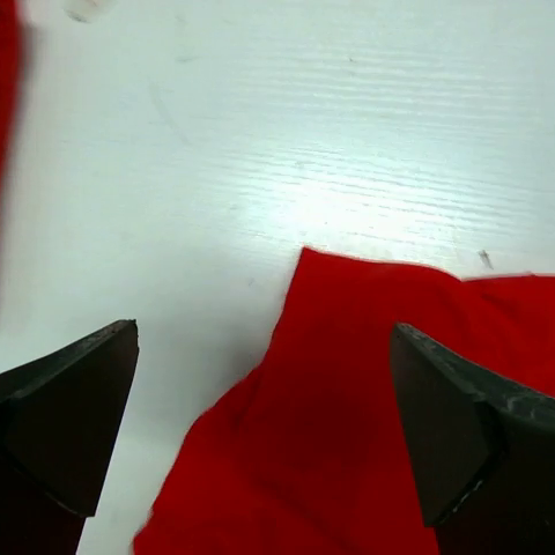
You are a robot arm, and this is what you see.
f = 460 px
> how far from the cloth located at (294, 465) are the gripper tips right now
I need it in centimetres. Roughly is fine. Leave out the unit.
13
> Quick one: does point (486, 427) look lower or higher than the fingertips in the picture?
lower
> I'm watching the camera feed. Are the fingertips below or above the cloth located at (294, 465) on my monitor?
above
